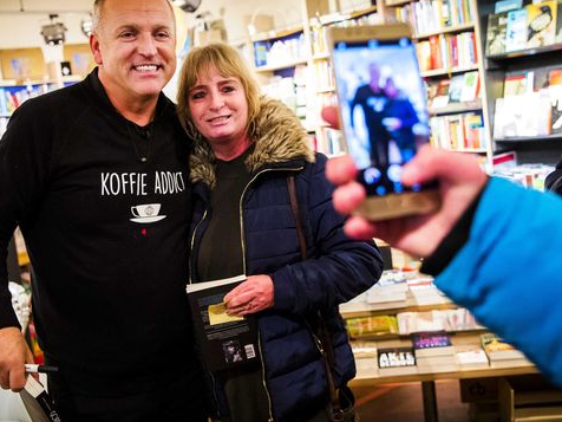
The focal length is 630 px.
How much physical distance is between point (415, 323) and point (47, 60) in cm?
844

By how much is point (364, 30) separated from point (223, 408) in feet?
3.99

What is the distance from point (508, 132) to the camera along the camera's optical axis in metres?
4.77

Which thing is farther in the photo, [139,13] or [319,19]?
[319,19]

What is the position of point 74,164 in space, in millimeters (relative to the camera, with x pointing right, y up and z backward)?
(-542, 121, -1630)

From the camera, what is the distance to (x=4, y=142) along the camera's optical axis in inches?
64.3

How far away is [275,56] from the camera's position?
6.72 m

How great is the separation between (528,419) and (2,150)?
2426mm

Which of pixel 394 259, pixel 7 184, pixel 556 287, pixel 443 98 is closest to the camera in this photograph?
pixel 556 287

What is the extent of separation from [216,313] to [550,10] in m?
3.80

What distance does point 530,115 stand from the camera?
4627 mm

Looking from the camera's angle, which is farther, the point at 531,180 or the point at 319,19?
the point at 319,19

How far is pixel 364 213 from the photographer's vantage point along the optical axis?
632mm

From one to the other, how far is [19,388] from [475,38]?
14.6ft

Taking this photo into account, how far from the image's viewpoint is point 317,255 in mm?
1696

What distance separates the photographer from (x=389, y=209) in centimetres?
62

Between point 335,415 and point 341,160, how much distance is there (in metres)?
1.16

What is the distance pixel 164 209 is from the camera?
5.58 feet

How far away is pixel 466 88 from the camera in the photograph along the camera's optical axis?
508 cm

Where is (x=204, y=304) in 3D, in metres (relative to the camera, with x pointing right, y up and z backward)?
(-0.19, -0.23, -1.56)

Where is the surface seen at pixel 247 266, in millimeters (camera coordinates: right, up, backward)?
(-87, -142, -1614)

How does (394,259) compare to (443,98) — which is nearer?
(394,259)

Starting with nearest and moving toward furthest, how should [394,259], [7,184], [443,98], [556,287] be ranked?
[556,287] → [7,184] → [394,259] → [443,98]
